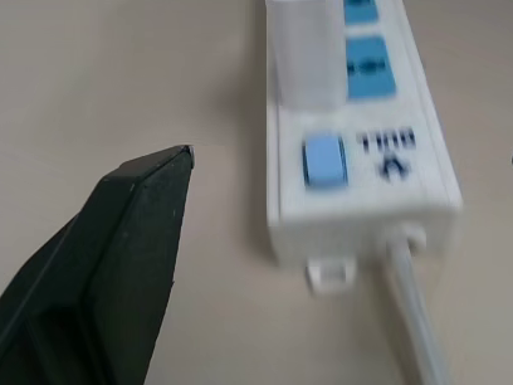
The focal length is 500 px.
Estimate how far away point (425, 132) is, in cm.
15.9
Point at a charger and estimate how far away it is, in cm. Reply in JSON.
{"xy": [306, 13], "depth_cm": 13.4}
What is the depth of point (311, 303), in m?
0.163
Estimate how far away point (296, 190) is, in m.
0.149
